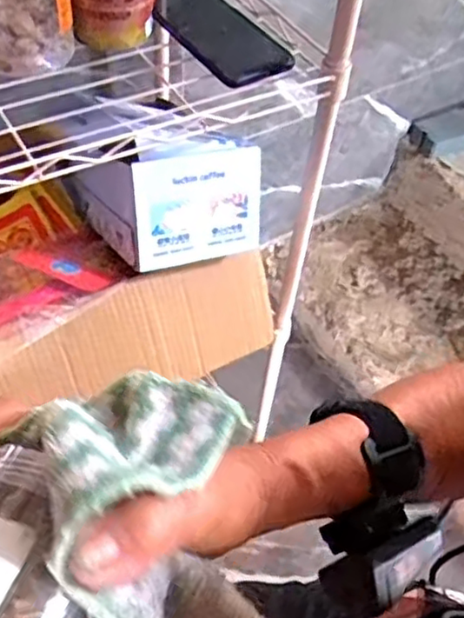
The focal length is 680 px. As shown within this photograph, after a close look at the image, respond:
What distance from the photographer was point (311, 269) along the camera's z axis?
4.778ft

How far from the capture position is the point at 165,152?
578mm

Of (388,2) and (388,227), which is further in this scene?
(388,227)

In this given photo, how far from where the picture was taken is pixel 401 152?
149.8cm

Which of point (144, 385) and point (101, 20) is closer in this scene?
point (144, 385)

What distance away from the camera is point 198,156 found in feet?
1.936

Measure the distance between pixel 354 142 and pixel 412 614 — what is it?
3.658ft

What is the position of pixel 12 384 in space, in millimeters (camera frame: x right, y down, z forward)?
(-197, 68, 603)

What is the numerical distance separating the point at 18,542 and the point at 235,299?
49.7 centimetres

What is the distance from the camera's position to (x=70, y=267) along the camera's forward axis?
0.617m

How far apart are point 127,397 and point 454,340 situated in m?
1.181

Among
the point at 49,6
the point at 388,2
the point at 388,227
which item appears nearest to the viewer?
the point at 49,6

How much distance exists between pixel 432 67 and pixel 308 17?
401 millimetres

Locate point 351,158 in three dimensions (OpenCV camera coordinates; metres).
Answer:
(0.252, -0.317, 1.429)

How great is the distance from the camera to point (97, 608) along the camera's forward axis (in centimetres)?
21.5

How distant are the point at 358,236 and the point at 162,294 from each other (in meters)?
0.956

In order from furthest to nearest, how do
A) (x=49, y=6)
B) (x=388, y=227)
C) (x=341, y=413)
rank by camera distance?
(x=388, y=227) → (x=49, y=6) → (x=341, y=413)

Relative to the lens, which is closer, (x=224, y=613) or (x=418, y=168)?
(x=224, y=613)

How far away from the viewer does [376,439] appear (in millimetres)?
332

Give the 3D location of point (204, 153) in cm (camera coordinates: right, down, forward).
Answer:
(-2.4, -13.7, 59.2)

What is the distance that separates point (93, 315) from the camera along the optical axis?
620 millimetres

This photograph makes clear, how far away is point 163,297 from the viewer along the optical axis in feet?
2.172

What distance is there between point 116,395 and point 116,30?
441 mm
